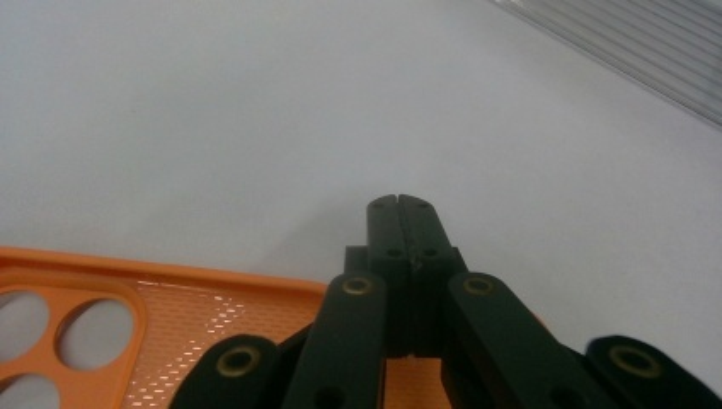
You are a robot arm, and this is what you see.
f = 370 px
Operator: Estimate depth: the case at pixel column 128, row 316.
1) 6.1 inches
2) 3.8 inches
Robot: 2) 3.8 inches
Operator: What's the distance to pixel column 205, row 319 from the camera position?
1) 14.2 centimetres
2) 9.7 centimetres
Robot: 2) 9.7 centimetres
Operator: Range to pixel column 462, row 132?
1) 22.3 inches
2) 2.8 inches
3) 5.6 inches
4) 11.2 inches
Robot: 3) 5.6 inches
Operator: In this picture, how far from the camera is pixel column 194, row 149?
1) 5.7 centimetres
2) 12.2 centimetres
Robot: 2) 12.2 centimetres
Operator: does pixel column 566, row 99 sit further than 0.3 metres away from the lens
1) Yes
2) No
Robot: 2) No
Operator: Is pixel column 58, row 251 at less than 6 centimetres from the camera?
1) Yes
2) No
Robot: 2) No
